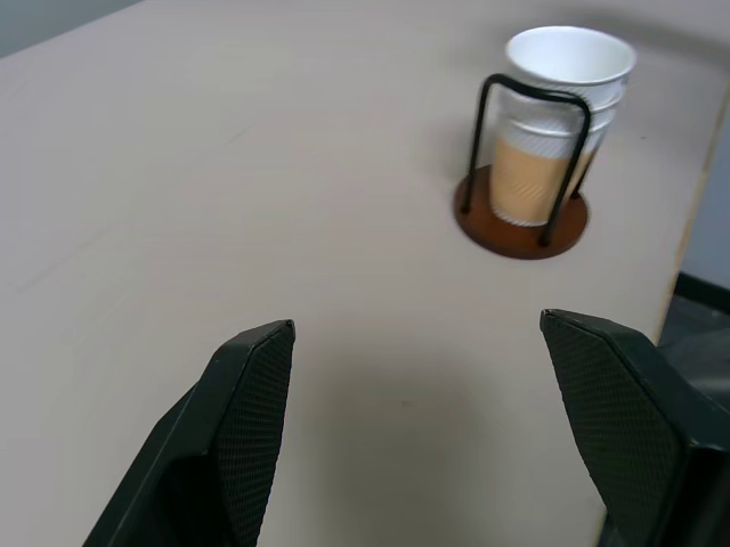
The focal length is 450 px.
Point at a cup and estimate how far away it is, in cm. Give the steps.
Pixel: (586, 63)
Edges: (513, 38), (625, 81)
Size in the image = sqrt((625 - 513)^2 + (81 - 38)^2) = 120 px
Real size ≈ 6.9 cm
Depth = focal length * real size / size in the image = 450 * 6.9 / 120 = 25.9 cm
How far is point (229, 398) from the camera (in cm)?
6.8
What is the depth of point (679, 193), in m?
0.345
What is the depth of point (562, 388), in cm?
9.6
